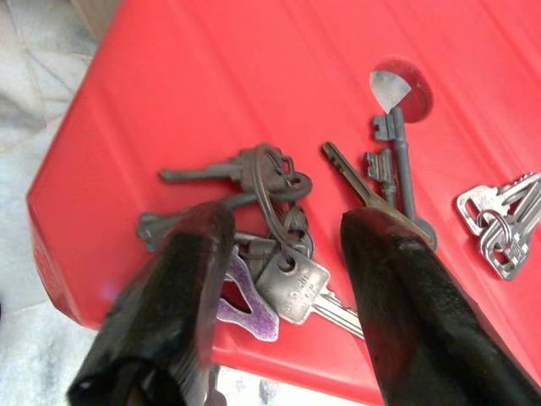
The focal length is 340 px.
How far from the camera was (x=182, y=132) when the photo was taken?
12.6 cm

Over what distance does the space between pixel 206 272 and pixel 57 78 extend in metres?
0.66

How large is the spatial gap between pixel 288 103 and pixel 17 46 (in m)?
0.66

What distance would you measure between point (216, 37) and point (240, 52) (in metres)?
0.01

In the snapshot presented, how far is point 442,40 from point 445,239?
0.10 m

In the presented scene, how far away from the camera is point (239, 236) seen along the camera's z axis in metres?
0.12

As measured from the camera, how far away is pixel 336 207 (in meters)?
0.13

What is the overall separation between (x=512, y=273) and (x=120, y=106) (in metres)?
0.16

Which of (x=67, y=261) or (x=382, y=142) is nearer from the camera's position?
(x=67, y=261)

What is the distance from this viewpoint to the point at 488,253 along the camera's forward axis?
13.5 cm

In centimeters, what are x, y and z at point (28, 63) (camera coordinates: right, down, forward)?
(-40.9, -23.2, 57.3)

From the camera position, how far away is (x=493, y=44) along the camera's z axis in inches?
6.55

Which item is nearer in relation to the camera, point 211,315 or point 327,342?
point 211,315

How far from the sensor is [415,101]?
0.16m

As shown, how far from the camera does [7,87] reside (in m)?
0.56

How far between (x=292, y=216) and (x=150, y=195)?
5.4 centimetres

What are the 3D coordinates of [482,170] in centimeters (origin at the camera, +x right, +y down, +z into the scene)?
(9.2, -1.3, 14.6)

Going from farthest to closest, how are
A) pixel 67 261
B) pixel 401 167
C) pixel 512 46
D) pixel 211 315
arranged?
pixel 512 46, pixel 401 167, pixel 67 261, pixel 211 315

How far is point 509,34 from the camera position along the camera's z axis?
6.65 inches

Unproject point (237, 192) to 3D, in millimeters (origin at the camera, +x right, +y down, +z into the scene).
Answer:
(-12, -3, 125)

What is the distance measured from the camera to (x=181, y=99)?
12.9cm

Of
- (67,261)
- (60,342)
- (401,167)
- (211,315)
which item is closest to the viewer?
(211,315)

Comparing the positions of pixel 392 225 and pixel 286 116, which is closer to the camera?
pixel 392 225
